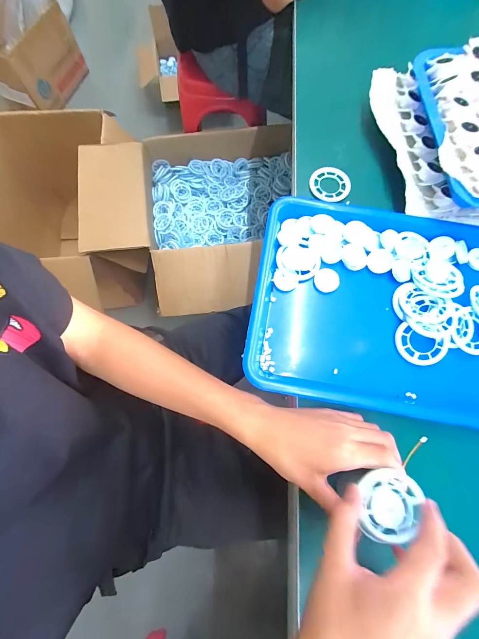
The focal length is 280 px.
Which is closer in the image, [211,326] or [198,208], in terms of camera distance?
[211,326]

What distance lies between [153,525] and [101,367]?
0.27 m

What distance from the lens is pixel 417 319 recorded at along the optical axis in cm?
34.3

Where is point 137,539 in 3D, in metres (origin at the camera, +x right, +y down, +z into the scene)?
(-0.134, 0.288, 0.370)

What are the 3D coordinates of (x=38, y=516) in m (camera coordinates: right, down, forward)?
(-0.158, 0.155, 0.221)

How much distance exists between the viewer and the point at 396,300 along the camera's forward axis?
35.6 cm

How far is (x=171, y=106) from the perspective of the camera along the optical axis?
4.184 feet

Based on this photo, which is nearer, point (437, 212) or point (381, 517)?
point (381, 517)

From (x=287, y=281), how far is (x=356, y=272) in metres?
0.09

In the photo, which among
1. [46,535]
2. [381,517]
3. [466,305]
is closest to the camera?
[46,535]

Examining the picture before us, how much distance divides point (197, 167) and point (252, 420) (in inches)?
33.79

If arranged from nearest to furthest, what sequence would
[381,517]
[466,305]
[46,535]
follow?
1. [46,535]
2. [381,517]
3. [466,305]

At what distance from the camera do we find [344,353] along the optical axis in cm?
35.0

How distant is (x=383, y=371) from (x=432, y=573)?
19.1cm

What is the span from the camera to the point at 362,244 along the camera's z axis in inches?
14.71

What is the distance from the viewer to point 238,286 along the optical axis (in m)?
0.74

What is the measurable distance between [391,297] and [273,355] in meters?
0.17

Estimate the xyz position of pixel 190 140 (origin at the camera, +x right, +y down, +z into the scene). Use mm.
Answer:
(-147, -530, 838)

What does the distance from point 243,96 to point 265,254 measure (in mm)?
751

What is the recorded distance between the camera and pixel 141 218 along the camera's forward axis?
1112 mm

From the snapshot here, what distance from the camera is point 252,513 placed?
0.50m

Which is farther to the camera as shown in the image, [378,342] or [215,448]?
[215,448]

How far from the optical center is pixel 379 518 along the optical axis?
256mm
